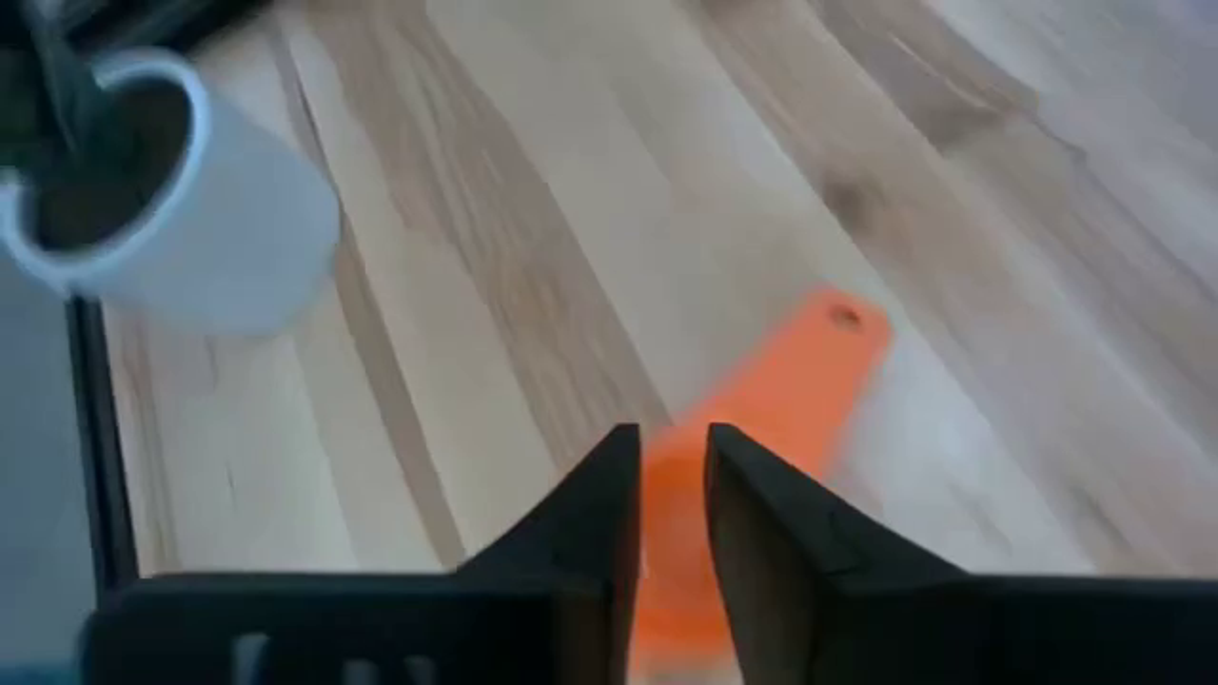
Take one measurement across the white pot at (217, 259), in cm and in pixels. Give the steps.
True size ≈ 8.5 cm
Opposite edges: (109, 299), (250, 124)
Size in pixels = √((250 - 109)² + (299 - 124)²) = 225 px
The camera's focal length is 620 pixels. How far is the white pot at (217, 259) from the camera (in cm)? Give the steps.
Depth = focal length × true size / size in pixels = 620 × 8.5 / 225 = 23.4 cm
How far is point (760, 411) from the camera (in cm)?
17.9
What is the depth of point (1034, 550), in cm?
17.5
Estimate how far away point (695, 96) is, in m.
0.246
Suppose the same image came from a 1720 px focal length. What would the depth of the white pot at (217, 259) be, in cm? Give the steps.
Depth = focal length × true size / size in pixels = 1720 × 8.5 / 225 = 65.0 cm
